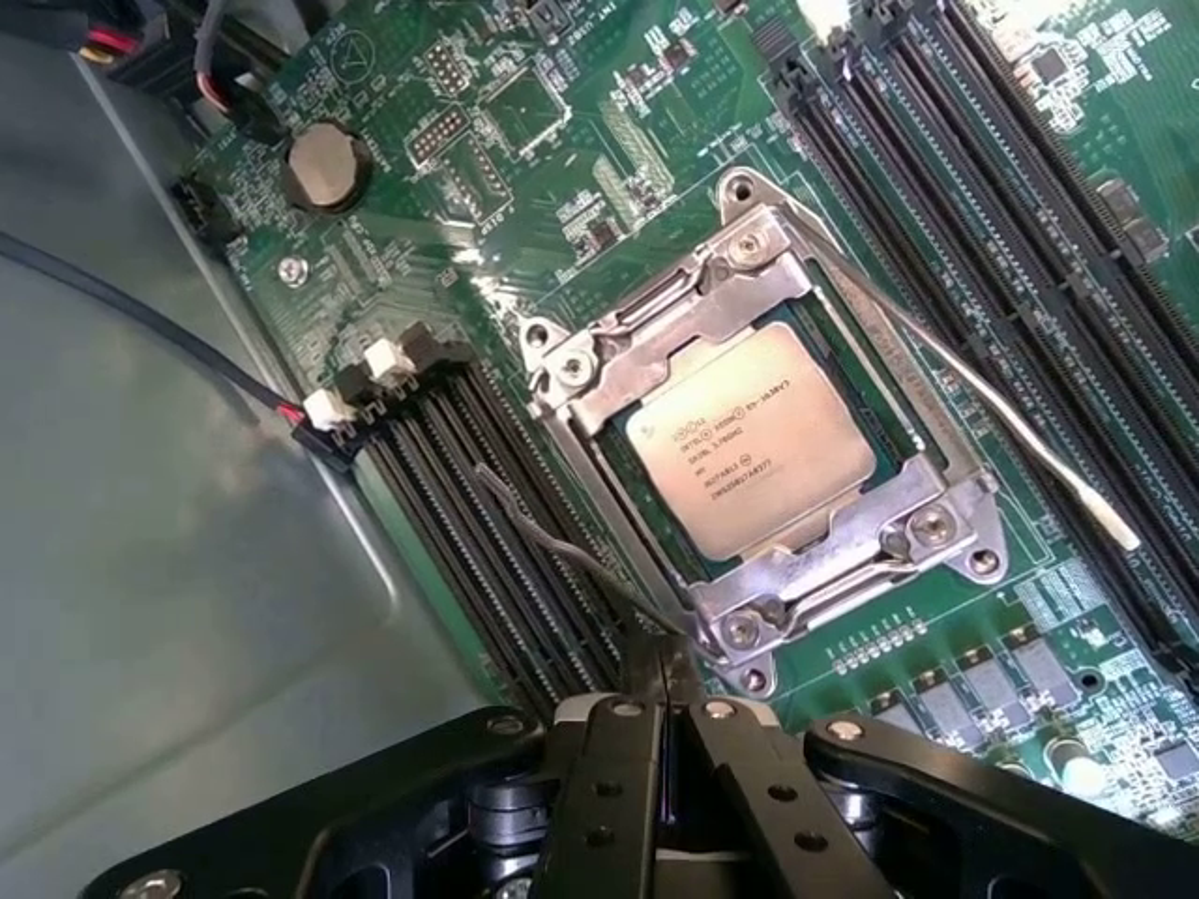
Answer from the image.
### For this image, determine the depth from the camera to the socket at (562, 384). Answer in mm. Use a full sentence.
The socket at (562, 384) has a depth from the camera of 170 millimeters.

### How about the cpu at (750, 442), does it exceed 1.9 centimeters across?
Yes

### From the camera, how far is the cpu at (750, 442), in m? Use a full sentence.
The cpu at (750, 442) lies at roughly 0.157 meters from the camera.

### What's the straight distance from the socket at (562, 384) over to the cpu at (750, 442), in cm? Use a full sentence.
The segment joining the socket at (562, 384) and the cpu at (750, 442) has a length of 4.5 centimeters.

